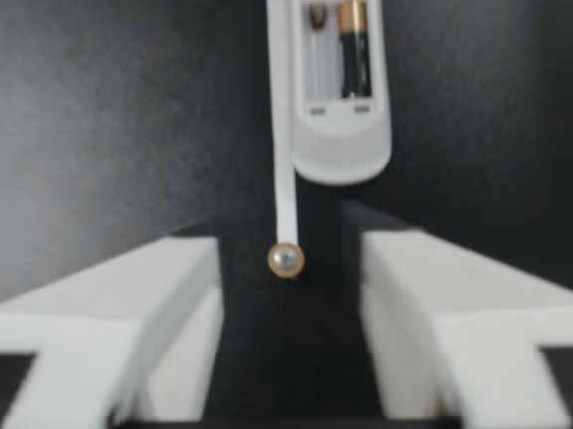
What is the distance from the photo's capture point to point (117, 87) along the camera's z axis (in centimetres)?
31.7

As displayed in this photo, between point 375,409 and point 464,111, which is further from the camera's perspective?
point 464,111

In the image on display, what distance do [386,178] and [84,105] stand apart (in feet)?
0.50

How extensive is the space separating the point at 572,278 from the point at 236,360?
0.16 meters

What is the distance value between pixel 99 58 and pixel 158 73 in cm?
3.2

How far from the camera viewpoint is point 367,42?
292 millimetres

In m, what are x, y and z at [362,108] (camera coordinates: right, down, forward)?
(0.034, -0.048, 0.284)

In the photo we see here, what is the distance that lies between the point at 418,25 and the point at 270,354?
17.7 centimetres

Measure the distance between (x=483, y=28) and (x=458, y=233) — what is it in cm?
10.5

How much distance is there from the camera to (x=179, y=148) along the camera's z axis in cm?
30.8

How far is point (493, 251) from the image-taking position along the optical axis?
0.29 m

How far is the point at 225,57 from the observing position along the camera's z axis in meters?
0.32

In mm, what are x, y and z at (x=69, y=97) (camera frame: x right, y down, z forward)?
(-109, -59, 316)

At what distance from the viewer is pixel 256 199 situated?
0.991ft

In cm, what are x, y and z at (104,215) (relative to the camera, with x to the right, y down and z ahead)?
(-8.8, 0.0, 30.3)

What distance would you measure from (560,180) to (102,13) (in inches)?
9.53

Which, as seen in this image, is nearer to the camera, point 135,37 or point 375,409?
point 375,409

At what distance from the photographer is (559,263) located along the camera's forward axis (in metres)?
0.29

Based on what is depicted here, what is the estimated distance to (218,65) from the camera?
31.7 cm

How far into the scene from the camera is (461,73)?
1.023 feet
